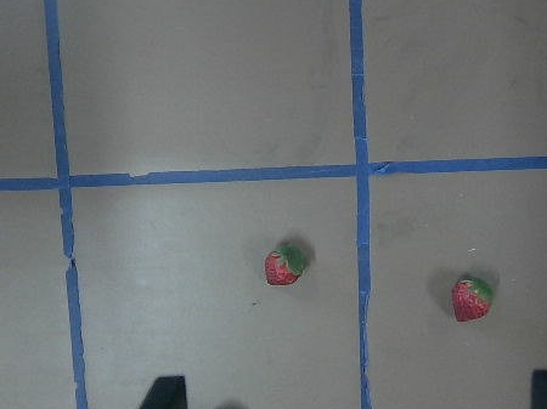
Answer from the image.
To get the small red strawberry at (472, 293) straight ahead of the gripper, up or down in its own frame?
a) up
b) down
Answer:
b)
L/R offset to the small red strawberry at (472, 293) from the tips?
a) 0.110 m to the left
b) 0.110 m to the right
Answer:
b)
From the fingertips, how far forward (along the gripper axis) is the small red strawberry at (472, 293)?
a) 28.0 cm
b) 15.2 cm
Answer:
a)
